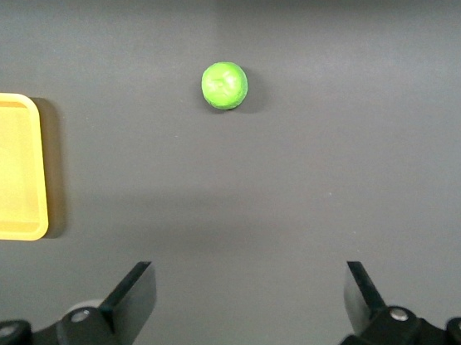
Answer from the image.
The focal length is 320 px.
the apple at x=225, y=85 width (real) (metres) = 0.074
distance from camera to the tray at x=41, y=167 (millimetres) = 567
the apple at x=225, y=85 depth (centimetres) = 48.0
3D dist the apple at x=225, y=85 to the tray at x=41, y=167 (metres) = 0.372
